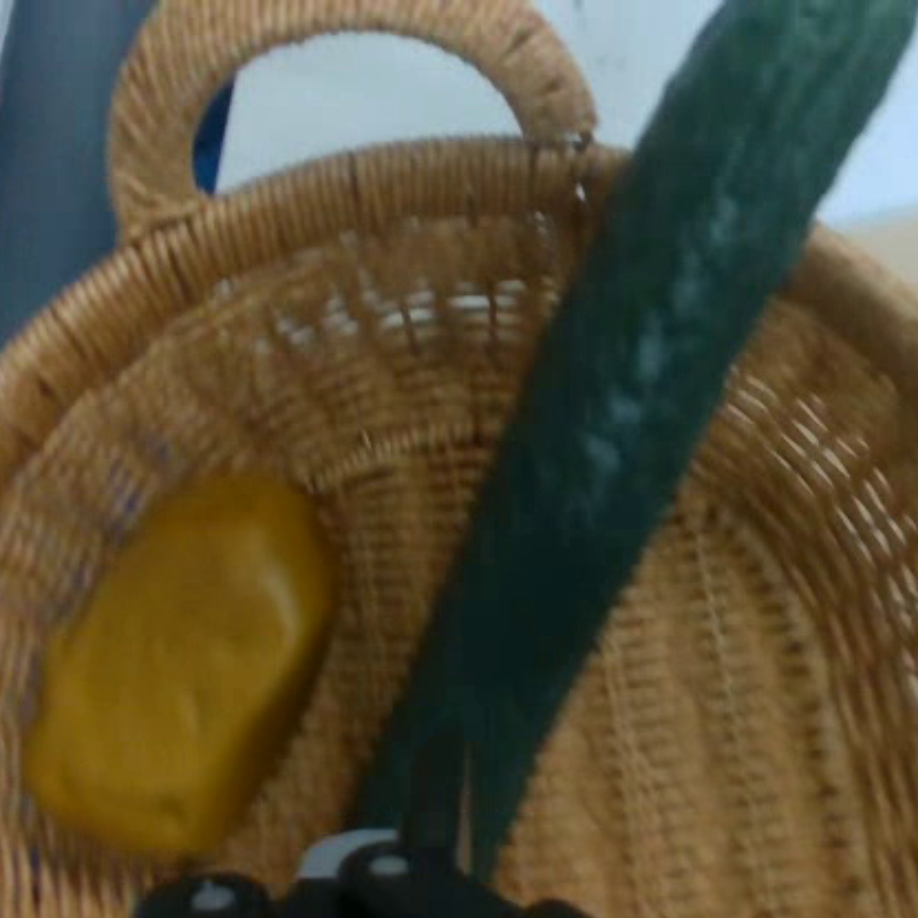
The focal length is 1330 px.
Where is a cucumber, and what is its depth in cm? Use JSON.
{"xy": [771, 98], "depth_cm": 24.4}
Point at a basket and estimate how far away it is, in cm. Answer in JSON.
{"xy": [802, 771], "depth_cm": 32.3}
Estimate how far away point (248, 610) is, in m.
0.32
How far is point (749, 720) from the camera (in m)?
0.33
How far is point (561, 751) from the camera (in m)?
0.33
